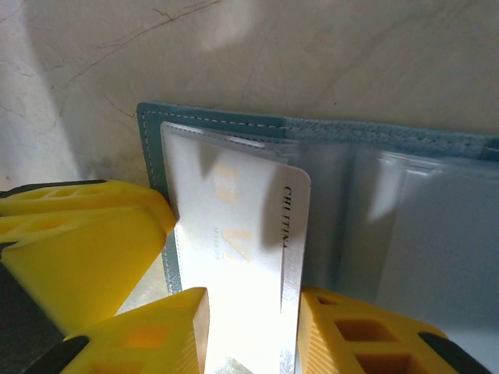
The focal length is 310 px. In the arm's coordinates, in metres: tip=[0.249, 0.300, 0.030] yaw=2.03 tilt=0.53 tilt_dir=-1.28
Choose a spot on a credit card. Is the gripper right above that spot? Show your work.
Credit card: at (242, 226)
Where the gripper would land: (259, 292)
Error right in the picture ≈ -0.006 m
Error up in the picture ≈ 0.022 m
Picture right, in the arm's axes = (cos(yaw), sin(yaw)) = (cos(2.03), sin(2.03)) = (-0.443, 0.896)
Picture up, in the arm's axes = (-sin(yaw), cos(yaw)) = (-0.896, -0.443)
Move = error right × picture right + error up × picture up = -0.006 × (-0.443, 0.896) + 0.022 × (-0.896, -0.443) = (-0.017, -0.015) m
Target = tip + move = (0.249, 0.300) + (-0.017, -0.015) = (0.232, 0.285) m
Distance to move = √((-0.017)² + (-0.015)²) = 0.023 m
Lined up (within 0.02 m)? 0.023 ≥ 0.02, so no
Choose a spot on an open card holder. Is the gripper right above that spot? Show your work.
Open card holder: at (222, 117)
Where the gripper would land: (259, 292)
Error right in the picture ≈ -0.015 m
Error up in the picture ≈ 0.053 m
Picture right, in the arm's axes = (cos(yaw), sin(yaw)) = (cos(2.03), sin(2.03)) = (-0.443, 0.896)
Picture up, in the arm's axes = (-sin(yaw), cos(yaw)) = (-0.896, -0.443)
Move = error right × picture right + error up × picture up = -0.015 × (-0.443, 0.896) + 0.053 × (-0.896, -0.443) = (-0.041, -0.037) m
Target = tip + move = (0.249, 0.300) + (-0.041, -0.037) = (0.208, 0.263) m
Distance to move = √((-0.041)² + (-0.037)²) = 0.055 m
Lined up (within 0.02 m)? 0.055 ≥ 0.02, so no
